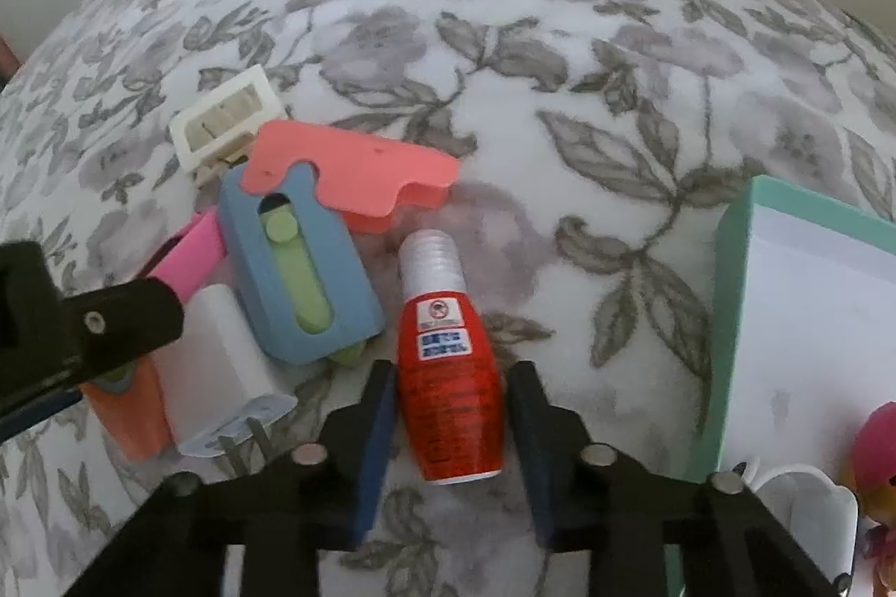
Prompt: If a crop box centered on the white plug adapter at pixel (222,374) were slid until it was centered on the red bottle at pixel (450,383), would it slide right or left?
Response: right

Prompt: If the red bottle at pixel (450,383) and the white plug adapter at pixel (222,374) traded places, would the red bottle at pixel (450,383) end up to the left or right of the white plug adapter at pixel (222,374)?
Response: left

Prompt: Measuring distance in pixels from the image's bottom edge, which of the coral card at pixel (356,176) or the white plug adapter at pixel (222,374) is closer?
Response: the white plug adapter

